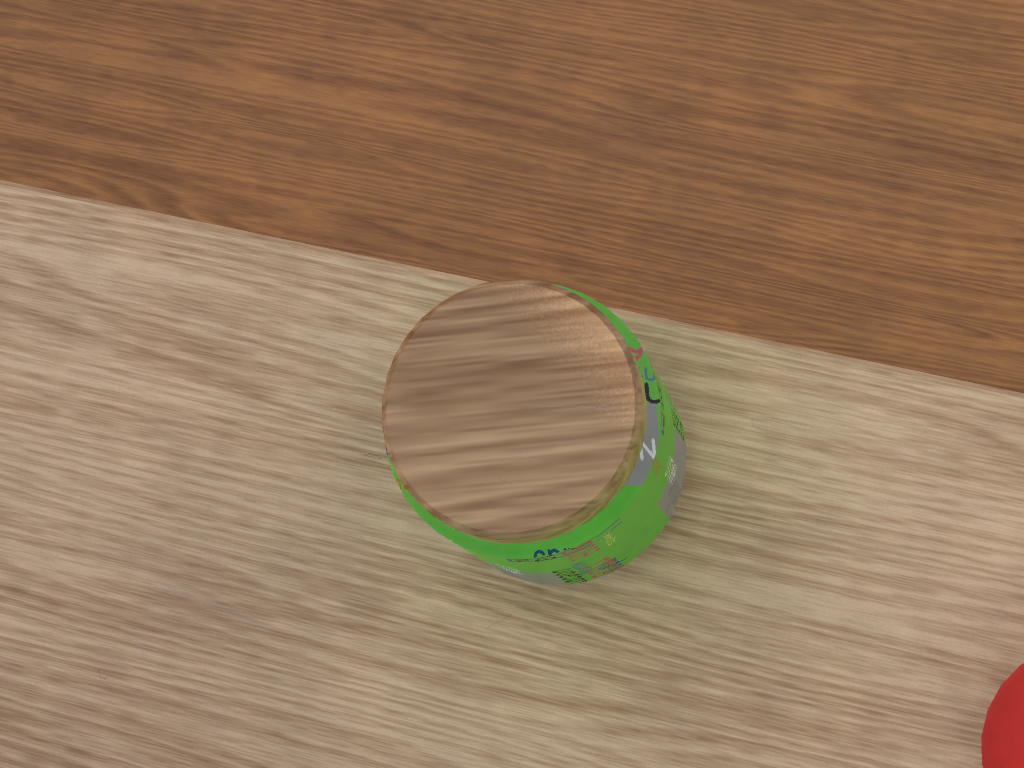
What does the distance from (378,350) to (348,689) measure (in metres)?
0.12

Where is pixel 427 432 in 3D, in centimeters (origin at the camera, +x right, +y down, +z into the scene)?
(-2.6, 1.5, 71.8)

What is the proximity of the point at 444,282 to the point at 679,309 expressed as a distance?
0.69m

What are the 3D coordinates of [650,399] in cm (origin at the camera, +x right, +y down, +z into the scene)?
(4.2, 0.5, 72.6)

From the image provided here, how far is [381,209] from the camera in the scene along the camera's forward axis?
5.121ft

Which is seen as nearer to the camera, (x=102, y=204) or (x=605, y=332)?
(x=605, y=332)

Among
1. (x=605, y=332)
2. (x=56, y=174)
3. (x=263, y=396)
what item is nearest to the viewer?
(x=605, y=332)

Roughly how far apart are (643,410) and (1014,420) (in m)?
0.15

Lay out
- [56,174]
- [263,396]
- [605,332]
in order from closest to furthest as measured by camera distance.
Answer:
[605,332] < [263,396] < [56,174]

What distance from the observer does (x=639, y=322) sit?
2.691ft

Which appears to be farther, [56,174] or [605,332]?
[56,174]

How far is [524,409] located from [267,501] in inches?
5.95

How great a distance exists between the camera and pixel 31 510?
846 millimetres

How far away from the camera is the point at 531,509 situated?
2.324 feet

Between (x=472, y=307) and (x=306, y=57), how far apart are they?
2.945 feet

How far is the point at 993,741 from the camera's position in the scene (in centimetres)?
73.0

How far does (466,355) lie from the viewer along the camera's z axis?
721 millimetres

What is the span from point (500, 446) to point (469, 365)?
2.7 cm

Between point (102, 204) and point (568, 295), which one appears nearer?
point (568, 295)

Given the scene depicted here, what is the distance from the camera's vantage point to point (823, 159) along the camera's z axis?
1.52 metres

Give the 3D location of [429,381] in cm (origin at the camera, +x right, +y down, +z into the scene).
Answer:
(-2.5, -0.1, 72.1)

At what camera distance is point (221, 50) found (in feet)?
5.25

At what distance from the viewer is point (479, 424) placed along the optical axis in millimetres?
716
